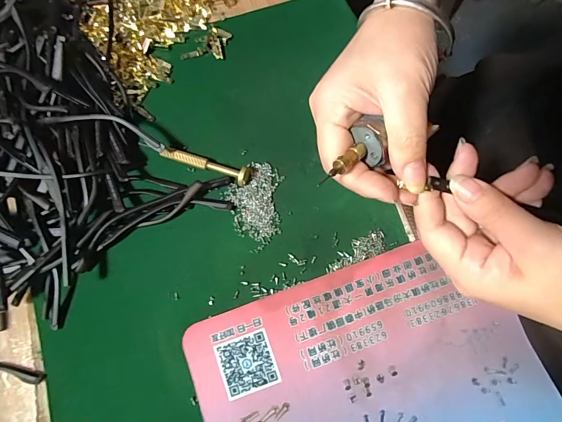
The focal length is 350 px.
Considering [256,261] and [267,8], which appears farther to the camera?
[267,8]

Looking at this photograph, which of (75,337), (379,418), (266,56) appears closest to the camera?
(379,418)

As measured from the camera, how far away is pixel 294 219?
0.908ft

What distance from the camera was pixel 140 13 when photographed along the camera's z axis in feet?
1.044

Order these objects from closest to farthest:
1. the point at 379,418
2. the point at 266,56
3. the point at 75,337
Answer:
the point at 379,418, the point at 75,337, the point at 266,56

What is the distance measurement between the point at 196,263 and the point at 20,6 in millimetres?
258

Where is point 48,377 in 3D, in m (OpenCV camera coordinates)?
(-0.166, 0.120, 0.262)

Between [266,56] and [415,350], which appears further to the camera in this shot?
[266,56]

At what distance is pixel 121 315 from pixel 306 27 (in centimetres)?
28.0

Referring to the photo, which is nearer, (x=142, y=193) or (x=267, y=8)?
(x=142, y=193)

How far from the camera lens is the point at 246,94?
0.991ft

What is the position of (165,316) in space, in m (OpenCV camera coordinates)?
(-0.086, 0.078, 0.267)

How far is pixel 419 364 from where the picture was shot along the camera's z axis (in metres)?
0.243

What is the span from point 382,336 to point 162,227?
7.27 inches

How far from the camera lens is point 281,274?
0.267 metres

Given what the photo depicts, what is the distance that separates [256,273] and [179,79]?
18.0 cm

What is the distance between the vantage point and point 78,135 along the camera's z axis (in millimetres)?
284

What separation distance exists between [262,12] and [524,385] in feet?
1.194

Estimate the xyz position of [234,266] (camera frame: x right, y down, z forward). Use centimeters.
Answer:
(-3.5, 4.2, 27.2)

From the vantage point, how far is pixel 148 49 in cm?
31.2

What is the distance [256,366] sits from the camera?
251 millimetres

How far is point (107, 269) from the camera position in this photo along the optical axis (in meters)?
0.276

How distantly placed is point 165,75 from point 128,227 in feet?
0.437
